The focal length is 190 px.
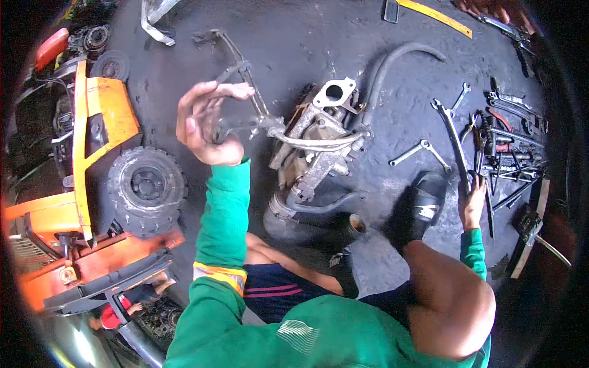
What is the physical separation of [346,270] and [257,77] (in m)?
0.79

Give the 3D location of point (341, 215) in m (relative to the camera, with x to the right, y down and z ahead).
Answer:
(0.158, 0.099, 0.596)

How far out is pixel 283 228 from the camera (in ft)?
1.78

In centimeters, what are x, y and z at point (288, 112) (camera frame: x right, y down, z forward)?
(-1.5, -22.9, 57.3)

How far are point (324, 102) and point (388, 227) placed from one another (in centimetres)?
45.9

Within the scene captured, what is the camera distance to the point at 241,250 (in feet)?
1.10

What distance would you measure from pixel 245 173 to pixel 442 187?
1.787 feet

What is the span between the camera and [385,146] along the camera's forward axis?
1.671 ft

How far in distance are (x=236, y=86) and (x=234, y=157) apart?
90 mm

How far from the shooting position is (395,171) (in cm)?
52.4

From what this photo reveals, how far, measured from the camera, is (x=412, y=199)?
48.9 cm

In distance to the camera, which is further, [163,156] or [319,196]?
[163,156]

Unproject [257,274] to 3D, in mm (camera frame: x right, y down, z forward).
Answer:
(-90, 225, 435)

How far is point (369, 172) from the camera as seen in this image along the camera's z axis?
557 mm

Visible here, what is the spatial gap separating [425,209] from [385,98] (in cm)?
34.6

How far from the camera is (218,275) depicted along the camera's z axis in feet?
0.91

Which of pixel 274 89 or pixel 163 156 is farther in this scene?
pixel 163 156

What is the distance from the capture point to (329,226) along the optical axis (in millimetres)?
595

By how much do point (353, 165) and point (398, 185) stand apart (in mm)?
160

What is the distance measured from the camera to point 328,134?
1.257 feet
